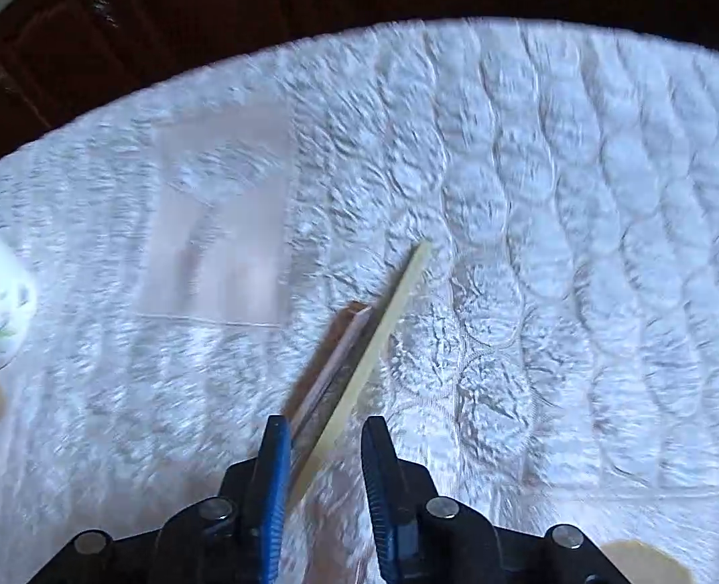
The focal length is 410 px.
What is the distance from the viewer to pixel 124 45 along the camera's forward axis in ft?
2.228

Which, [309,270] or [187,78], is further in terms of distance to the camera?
[187,78]

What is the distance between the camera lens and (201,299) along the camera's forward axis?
199mm

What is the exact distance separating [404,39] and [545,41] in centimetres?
7.9

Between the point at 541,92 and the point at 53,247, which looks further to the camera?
the point at 53,247

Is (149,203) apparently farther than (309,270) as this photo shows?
Yes

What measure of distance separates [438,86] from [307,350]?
0.487 ft

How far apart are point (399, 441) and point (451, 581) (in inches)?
3.54

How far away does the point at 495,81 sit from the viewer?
0.615ft

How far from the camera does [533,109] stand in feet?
0.601

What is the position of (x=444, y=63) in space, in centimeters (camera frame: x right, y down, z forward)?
(4.8, -12.1, 19.3)

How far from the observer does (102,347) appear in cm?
20.0

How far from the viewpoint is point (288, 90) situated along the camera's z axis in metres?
0.212

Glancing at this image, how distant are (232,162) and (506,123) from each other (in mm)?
152

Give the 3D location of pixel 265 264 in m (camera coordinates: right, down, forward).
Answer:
(-0.046, -0.014, 0.200)

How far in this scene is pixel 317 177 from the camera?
8.23 inches

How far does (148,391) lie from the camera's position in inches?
7.04

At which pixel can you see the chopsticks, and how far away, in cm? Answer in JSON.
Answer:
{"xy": [375, 348], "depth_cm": 16.8}
